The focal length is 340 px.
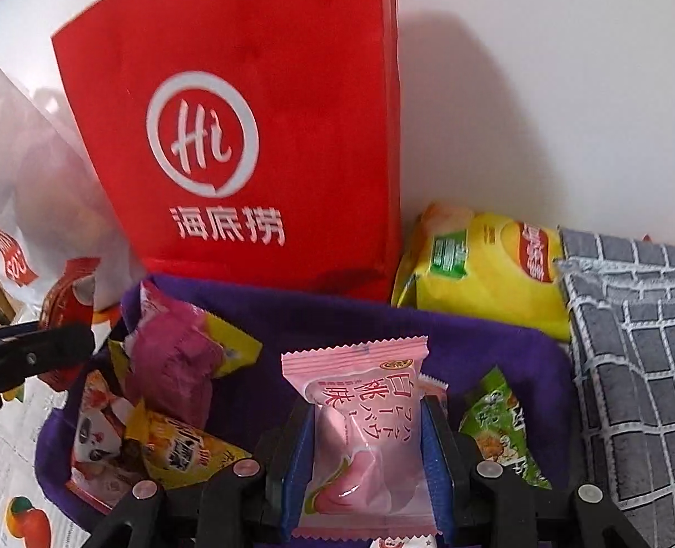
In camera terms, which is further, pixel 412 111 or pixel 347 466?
pixel 412 111

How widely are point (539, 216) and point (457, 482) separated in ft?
0.991

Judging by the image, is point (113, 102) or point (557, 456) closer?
point (557, 456)

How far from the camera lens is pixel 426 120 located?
0.264 m

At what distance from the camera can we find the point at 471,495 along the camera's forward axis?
0.204 feet

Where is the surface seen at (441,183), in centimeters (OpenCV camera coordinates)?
(9.4, -8.5, 29.8)

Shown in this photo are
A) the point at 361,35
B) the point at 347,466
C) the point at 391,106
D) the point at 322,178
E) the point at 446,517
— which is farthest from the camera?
the point at 322,178

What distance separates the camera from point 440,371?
21.3 cm

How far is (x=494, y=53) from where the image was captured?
0.211m

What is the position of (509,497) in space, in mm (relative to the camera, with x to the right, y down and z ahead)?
(37, 48, 56)

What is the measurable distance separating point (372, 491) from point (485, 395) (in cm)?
8.4

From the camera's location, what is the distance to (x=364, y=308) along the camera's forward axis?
230 millimetres

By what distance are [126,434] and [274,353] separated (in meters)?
0.130

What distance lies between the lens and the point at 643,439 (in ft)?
0.375

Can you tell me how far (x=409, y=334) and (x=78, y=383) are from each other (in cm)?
25.0

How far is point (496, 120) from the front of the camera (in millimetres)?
248

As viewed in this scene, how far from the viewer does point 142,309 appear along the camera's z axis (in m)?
0.200

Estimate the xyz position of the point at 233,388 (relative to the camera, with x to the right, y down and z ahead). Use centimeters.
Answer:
(-7.5, 7.9, 22.6)

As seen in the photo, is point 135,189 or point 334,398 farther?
point 135,189

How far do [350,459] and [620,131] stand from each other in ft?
1.101

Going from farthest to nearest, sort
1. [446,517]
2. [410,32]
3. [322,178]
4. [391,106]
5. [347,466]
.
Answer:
1. [410,32]
2. [322,178]
3. [391,106]
4. [347,466]
5. [446,517]

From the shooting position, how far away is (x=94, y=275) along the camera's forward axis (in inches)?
5.31
